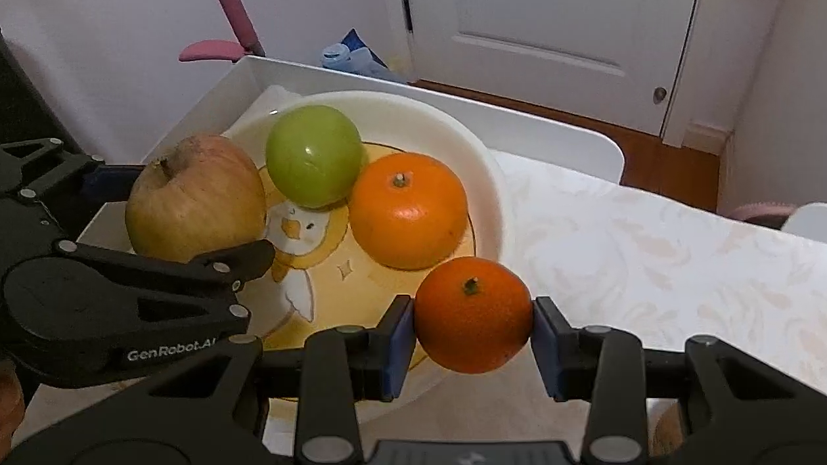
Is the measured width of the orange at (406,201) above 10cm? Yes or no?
No.
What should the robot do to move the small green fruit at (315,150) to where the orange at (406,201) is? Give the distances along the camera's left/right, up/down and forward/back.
Right 5.0cm; down 2.5cm; back 2.1cm.
